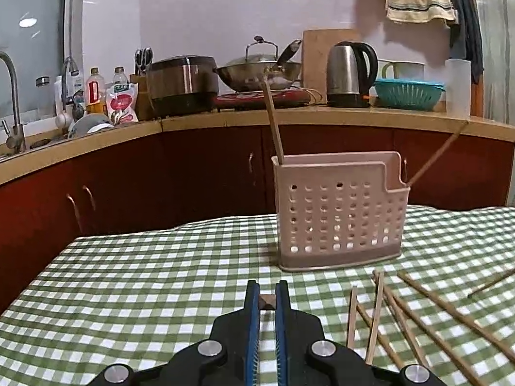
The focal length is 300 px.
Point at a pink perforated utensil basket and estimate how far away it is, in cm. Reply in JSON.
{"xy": [339, 204], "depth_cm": 36.7}
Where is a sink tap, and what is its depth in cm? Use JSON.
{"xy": [15, 138], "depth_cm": 74.7}
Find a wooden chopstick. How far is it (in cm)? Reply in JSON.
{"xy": [466, 320], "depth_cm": 26.5}
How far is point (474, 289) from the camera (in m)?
0.318
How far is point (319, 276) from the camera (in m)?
0.388
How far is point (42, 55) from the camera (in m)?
0.999
